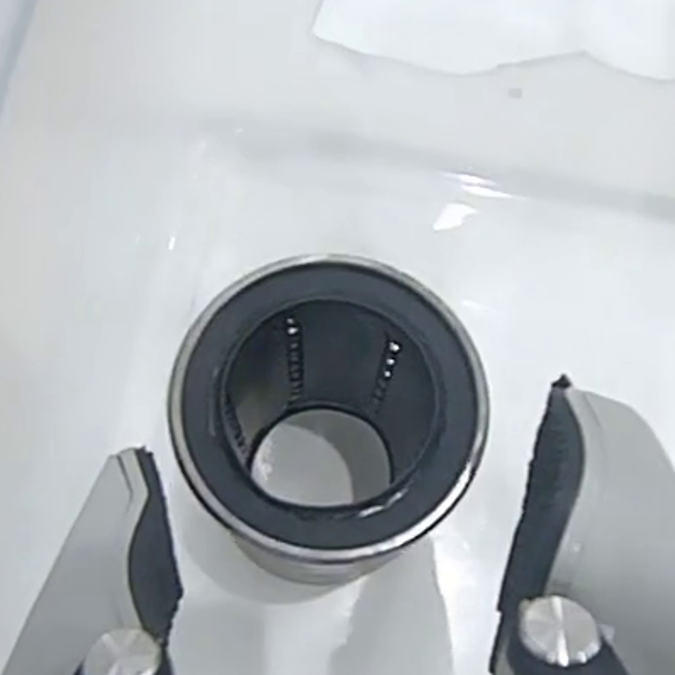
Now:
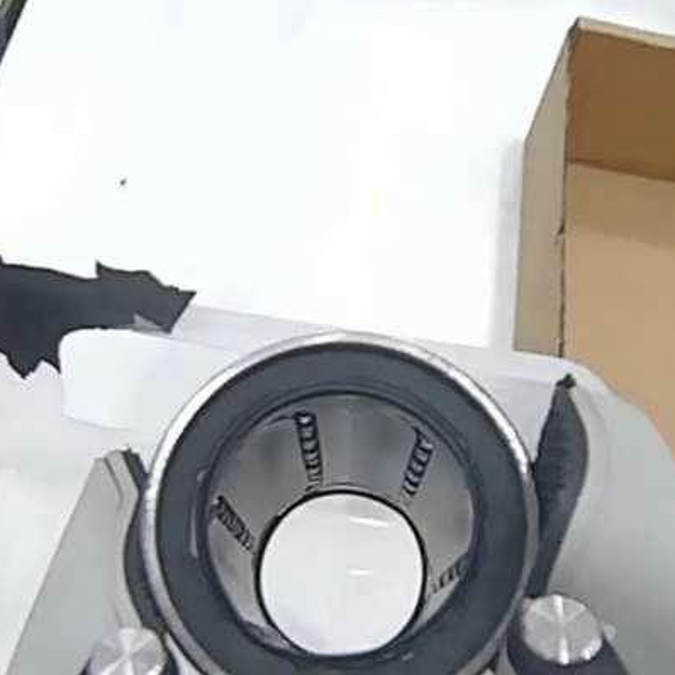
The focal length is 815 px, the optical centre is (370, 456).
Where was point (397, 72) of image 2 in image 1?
out of view
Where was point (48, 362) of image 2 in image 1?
out of view
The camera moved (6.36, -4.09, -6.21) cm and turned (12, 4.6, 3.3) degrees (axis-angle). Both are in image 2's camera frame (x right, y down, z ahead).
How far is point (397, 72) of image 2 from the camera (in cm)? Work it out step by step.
Same point in image 1: out of view, so can't triangulate
Depth by eye: about 38.8 cm
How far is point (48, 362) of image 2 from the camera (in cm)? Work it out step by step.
Same point in image 1: out of view, so can't triangulate
Depth by eye: about 22.0 cm
